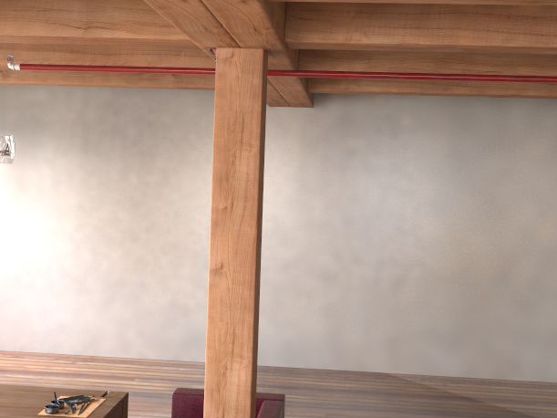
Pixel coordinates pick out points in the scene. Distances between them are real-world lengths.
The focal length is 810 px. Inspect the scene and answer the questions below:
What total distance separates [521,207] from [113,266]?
16.0ft

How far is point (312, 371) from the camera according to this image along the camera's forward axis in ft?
31.3

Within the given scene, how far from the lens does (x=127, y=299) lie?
9826 millimetres

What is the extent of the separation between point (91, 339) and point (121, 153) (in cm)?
229

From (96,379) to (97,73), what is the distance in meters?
3.32

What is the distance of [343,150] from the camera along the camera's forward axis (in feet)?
31.2

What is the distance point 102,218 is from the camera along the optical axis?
9.80 m

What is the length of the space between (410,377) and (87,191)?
442cm

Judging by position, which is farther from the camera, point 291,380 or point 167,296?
point 167,296

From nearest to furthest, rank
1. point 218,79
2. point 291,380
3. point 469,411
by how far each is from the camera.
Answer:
1. point 218,79
2. point 469,411
3. point 291,380

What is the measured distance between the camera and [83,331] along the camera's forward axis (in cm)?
988

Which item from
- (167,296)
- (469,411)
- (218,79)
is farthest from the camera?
(167,296)

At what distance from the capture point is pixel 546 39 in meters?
4.74

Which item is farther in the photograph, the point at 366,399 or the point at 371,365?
the point at 371,365

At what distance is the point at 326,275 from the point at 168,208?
2.06 meters

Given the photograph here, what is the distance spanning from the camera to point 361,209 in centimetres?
954

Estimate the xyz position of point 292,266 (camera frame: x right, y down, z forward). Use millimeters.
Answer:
(162, 673, 9639)

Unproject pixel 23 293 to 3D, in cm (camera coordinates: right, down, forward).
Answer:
(-313, 103, 993)

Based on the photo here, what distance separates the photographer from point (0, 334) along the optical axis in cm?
998

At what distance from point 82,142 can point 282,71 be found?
4.72 meters

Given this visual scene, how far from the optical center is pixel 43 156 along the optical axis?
9.83 meters

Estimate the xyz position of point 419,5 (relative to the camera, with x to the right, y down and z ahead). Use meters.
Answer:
(0.85, -1.22, 4.79)

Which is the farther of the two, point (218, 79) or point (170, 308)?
point (170, 308)
